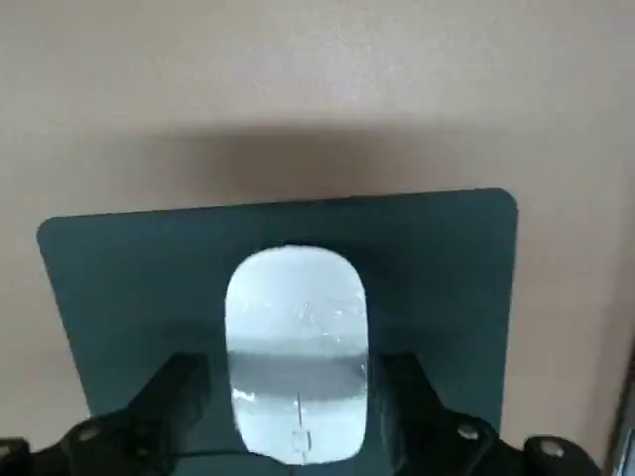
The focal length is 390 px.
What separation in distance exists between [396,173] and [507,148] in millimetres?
45

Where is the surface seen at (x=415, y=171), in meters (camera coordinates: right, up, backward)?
(0.038, 0.029, -0.156)

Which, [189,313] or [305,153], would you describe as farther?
[189,313]

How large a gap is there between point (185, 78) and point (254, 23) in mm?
34

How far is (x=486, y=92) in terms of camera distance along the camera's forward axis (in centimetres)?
14.6

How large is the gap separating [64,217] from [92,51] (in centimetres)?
7.1

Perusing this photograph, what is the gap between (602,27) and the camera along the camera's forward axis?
0.455 ft

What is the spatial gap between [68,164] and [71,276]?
0.169ft

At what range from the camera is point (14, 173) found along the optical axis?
0.163 metres

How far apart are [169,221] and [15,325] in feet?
0.324

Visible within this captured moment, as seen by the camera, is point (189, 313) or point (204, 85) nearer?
point (204, 85)

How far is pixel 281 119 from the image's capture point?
0.152 meters

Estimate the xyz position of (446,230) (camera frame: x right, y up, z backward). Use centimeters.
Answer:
(5.3, 0.5, -16.1)

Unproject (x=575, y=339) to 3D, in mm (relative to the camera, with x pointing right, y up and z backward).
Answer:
(117, -45, -175)

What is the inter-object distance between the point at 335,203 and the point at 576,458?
111mm

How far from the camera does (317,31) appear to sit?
5.61 inches

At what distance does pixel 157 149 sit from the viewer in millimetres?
157

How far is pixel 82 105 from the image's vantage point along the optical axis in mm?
154

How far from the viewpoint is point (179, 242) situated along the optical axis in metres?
0.168

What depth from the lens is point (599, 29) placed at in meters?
0.139

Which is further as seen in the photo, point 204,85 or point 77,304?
point 77,304
